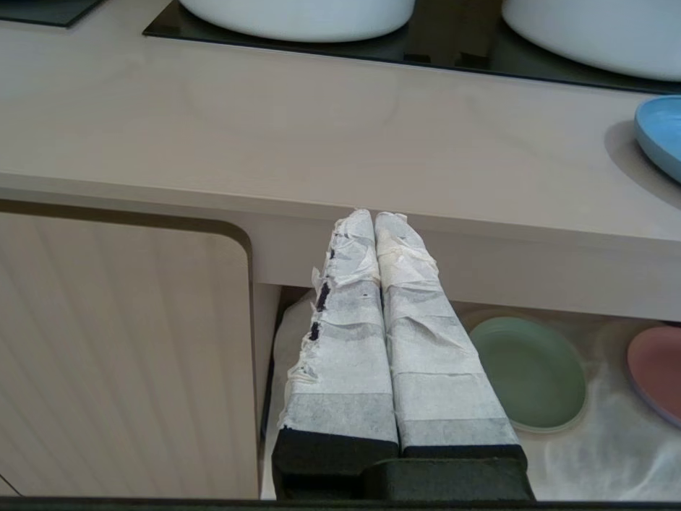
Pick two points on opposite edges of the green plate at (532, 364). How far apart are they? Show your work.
Physical span ≈ 19.6 cm
Edges: (508, 317), (564, 428)
Apparent span = √((564 - 508)² + (428 - 317)²) = 124 px
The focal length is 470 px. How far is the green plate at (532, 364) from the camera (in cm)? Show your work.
Depth = focal length × physical span / apparent span = 470 × 19.6 / 124 = 74.3 cm
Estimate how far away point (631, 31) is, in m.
0.55
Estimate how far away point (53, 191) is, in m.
0.35
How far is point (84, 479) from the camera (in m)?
0.73
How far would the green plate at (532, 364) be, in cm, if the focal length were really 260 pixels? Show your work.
Depth = focal length × physical span / apparent span = 260 × 19.6 / 124 = 41.1 cm
